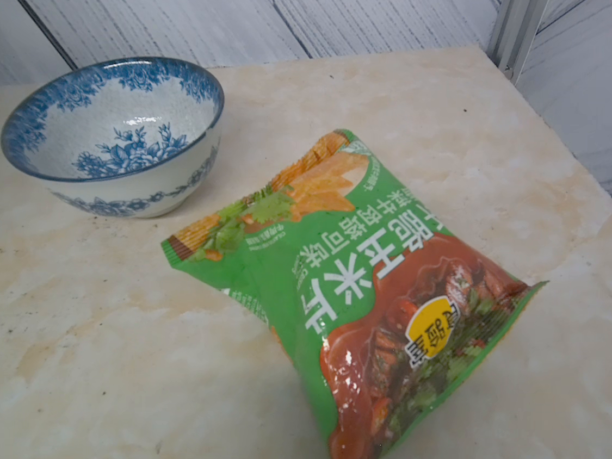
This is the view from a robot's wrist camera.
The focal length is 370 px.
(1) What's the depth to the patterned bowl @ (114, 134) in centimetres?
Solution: Around 24.7 centimeters
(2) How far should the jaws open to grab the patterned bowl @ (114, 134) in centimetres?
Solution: Around 11.3 centimeters
